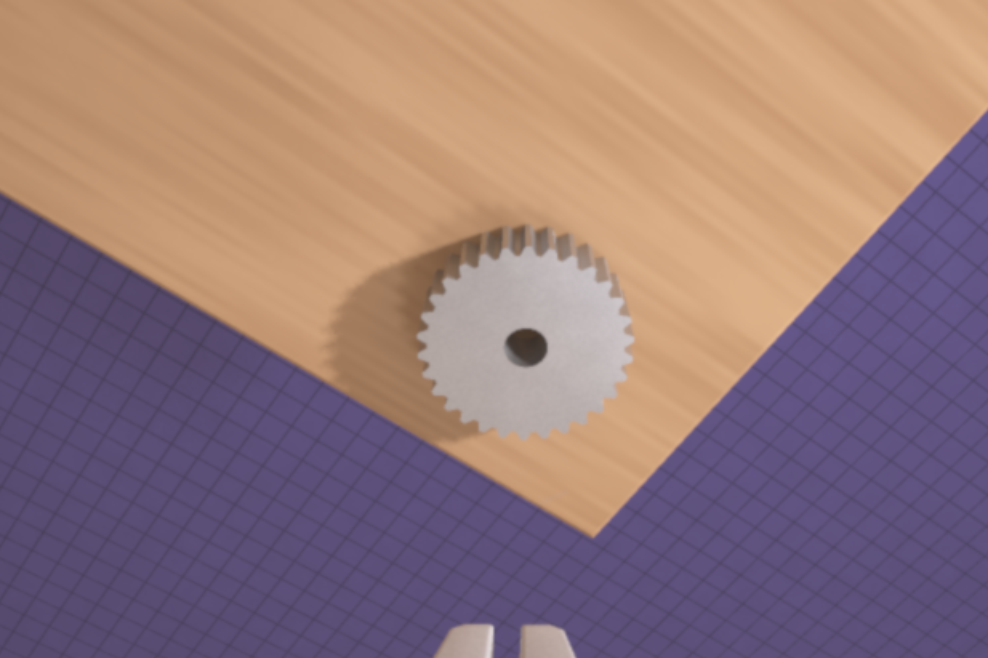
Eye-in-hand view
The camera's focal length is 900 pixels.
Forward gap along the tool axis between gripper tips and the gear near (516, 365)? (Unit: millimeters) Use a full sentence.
Depth-wise, along the approach, the gear near (516, 365) lies in front of the fingers by 73 millimeters.

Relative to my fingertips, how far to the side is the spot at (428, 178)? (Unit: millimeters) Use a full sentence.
The sideways correction needed to align the end effector with the spot at (428, 178) is 21 millimeters left.

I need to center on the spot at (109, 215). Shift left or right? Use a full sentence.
Relative to the gripper, the spot at (109, 215) is on the left.

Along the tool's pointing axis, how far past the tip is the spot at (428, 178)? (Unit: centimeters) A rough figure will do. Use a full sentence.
The axial distance from the jaws to the spot at (428, 178) is 9 centimeters.

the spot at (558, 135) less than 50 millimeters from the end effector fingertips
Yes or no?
No

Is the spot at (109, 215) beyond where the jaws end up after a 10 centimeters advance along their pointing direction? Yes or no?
No

